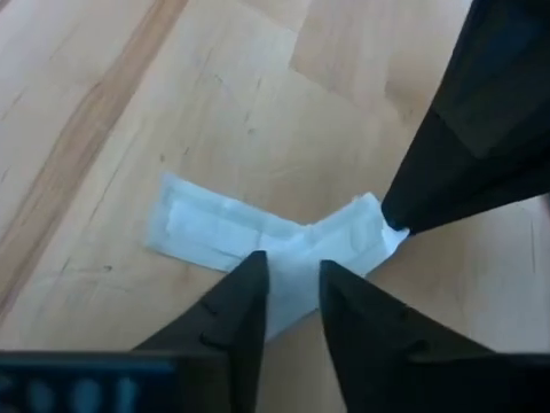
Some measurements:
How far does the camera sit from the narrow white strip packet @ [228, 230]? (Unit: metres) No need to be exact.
Approximately 0.10 metres.

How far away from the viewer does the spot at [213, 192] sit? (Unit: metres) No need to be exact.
Approximately 0.10 metres.

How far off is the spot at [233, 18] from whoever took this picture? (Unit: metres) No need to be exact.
Approximately 0.13 metres.

